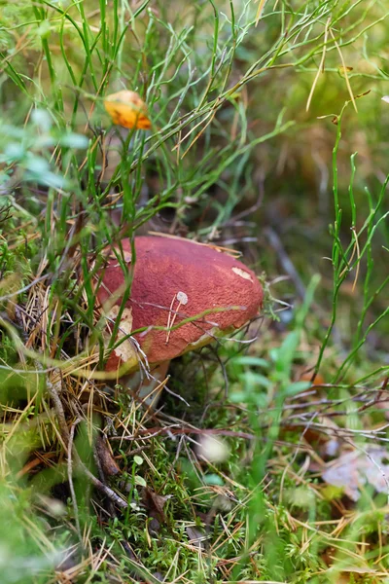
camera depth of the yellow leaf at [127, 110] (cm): 37.8
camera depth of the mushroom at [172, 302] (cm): 47.0
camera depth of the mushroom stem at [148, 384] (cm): 50.9
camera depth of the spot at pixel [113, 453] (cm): 47.2
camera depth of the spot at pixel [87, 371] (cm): 46.2
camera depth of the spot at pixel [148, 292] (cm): 47.5
